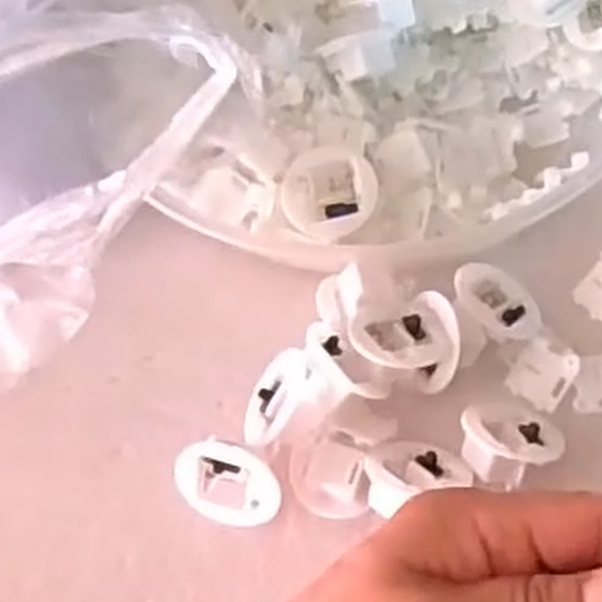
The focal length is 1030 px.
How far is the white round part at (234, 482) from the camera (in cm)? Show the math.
Opposite edges: (175, 482), (279, 483)
Real size: about 3.2 cm
Size in pixels = sqrt((279 - 175)^2 + (483 - 482)^2) = 104 px
Distance from the camera = focal length * real size / size in pixels = 1030 * 3.2 / 104 = 31.7 cm
